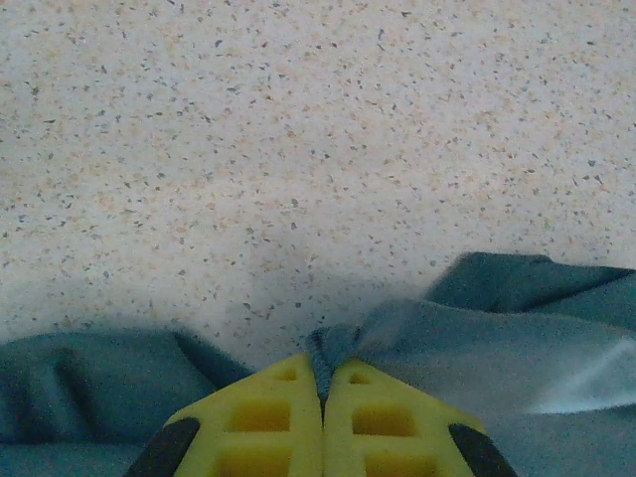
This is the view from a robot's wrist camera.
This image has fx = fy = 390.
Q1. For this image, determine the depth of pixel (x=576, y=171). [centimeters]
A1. About 21.6 centimeters.

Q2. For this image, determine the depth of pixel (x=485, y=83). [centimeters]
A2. About 21.2 centimeters.

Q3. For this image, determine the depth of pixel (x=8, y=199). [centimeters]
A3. About 18.4 centimeters.

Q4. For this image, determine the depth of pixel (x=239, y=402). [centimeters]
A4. About 7.1 centimeters.

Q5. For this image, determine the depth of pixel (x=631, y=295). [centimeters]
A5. About 18.5 centimeters.

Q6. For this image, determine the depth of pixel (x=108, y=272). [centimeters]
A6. About 18.8 centimeters.

